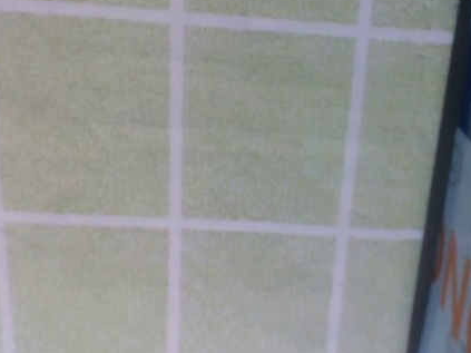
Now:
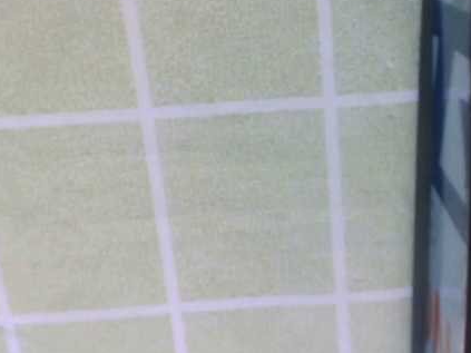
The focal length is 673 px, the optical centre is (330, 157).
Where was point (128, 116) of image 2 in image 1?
[158, 17]
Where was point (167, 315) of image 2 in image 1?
[166, 230]
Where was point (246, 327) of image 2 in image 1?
[244, 251]
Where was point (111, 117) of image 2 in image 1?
[140, 16]
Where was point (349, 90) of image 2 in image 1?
[383, 23]
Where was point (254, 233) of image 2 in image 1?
[267, 156]
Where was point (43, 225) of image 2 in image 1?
[52, 120]
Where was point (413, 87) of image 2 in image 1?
[447, 29]
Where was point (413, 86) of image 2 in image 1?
[447, 28]
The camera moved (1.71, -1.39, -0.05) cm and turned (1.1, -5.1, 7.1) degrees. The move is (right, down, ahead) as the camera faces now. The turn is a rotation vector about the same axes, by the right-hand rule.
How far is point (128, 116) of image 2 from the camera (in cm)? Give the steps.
Match in image 1: (158, 17)
Lens distortion: small
With the camera's turn undone = (158, 17) rotated by (-1.1, 5.1, -7.1) degrees = (206, 51)
Parallax in x = 206 − 128 = 78 px
Pixels from centre = 206 − 330 = -124 px
Depth = (focal length × move right − pixels from centre × move ahead) / parallax = (673 × 1.71 − (-124) × (-0.05)) / 78 = (1150.83 − 6.2) / 78 = 1144.63 / 78 = 14.7 cm
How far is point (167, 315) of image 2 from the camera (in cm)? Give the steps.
Match in image 1: (166, 230)
Lens distortion: small
With the camera's turn undone = (166, 230) rotated by (-1.1, 5.1, -7.1) degrees = (239, 258)
Parallax in x = 239 − 167 = 72 px
Pixels from centre = 239 − 330 = -91 px
Depth = (focal length × move right − pixels from centre × move ahead) / parallax = (673 × 1.71 − (-91) × (-0.05)) / 72 = (1150.83 − 4.55) / 72 = 1146.28 / 72 = 15.9 cm
